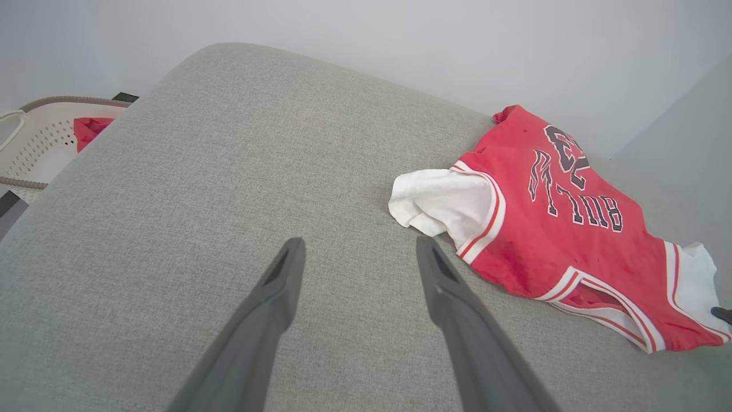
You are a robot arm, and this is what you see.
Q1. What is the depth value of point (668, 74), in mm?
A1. 569

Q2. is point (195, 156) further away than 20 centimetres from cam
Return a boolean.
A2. true

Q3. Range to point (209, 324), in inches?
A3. 8.5

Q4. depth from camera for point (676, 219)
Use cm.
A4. 44.5

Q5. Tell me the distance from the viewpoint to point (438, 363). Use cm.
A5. 23.8

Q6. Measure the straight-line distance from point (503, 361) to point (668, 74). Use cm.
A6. 88.2

